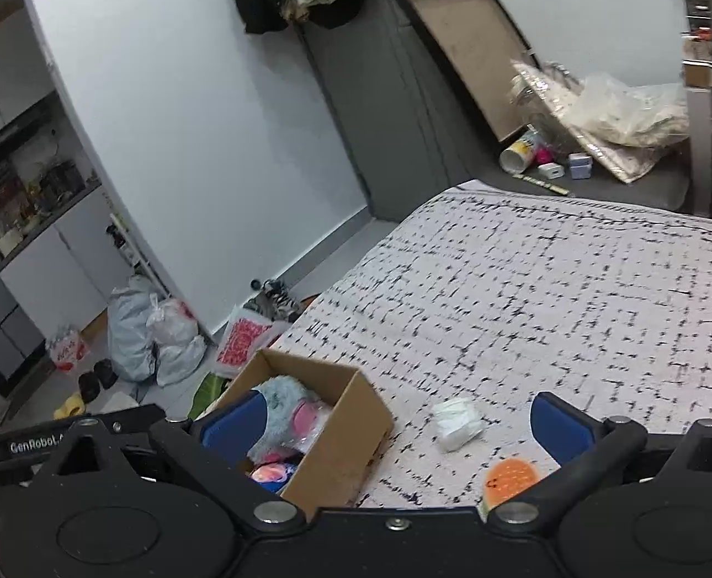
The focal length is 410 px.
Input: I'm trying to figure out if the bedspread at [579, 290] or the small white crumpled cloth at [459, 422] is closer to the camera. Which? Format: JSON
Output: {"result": "small white crumpled cloth"}
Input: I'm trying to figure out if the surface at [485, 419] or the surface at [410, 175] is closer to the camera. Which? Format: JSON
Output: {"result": "surface at [485, 419]"}
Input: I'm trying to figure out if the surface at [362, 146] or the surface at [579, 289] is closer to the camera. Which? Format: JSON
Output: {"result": "surface at [579, 289]"}
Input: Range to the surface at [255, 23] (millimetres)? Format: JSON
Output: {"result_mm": 1226}
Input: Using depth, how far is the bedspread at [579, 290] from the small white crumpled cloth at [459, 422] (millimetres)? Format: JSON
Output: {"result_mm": 234}
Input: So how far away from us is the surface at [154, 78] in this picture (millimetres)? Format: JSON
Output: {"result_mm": 1157}
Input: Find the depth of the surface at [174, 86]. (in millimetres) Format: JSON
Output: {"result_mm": 1213}
